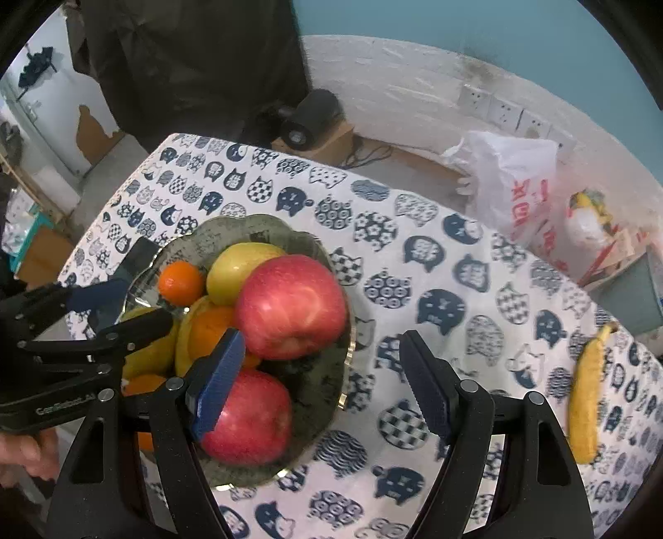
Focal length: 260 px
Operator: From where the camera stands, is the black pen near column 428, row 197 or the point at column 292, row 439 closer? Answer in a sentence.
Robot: I don't see the black pen anywhere in the frame.
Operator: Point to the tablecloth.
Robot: column 456, row 270
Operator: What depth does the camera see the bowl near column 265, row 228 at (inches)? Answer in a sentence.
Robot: The depth at the bowl near column 265, row 228 is 8.9 in.
